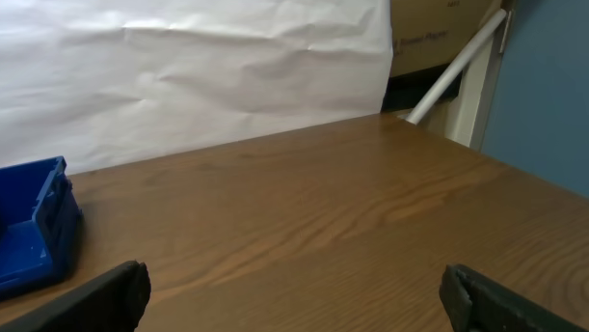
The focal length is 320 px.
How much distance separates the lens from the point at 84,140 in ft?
1.708

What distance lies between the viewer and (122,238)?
0.390m

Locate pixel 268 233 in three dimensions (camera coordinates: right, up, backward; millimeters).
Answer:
(-32, -82, -388)

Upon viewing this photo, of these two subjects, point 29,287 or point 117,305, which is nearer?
point 117,305

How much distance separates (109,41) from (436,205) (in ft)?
1.732

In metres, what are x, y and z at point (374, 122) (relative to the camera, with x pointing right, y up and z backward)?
(0.183, 0.100, -0.719)

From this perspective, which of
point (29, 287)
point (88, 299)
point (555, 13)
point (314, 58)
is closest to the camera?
point (88, 299)

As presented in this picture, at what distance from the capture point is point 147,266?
0.345 metres

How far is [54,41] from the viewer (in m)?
0.448

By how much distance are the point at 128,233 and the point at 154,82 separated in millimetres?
254

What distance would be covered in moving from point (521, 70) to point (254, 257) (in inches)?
30.81

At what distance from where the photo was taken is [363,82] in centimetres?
68.7

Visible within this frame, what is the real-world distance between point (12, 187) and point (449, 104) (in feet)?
3.068

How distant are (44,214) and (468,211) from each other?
0.489 meters

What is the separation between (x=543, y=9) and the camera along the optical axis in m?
0.683

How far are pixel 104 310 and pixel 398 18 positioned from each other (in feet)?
2.351

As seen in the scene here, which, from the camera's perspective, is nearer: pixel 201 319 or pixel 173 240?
pixel 201 319

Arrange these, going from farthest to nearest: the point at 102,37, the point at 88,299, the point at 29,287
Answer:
the point at 102,37 → the point at 29,287 → the point at 88,299

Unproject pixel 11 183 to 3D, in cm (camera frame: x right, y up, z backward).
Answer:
(-36.2, -2.3, -40.5)

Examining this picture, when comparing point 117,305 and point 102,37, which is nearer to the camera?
point 117,305

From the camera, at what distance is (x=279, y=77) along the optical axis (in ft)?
1.977

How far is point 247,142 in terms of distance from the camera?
639 millimetres

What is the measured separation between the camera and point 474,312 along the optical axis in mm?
82
